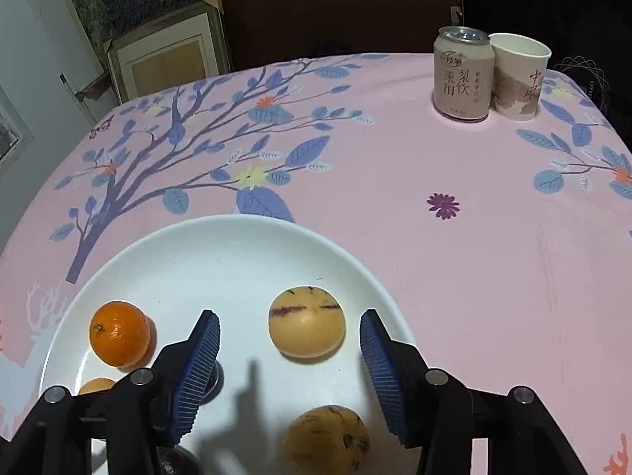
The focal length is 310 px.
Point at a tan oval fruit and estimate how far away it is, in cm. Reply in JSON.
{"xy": [307, 321], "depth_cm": 15.6}
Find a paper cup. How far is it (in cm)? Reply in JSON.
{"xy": [522, 58], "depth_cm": 20.2}
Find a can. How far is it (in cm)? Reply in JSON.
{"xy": [462, 52], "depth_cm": 22.2}
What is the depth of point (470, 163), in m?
0.242
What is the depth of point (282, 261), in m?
0.201
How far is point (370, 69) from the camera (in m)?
0.373
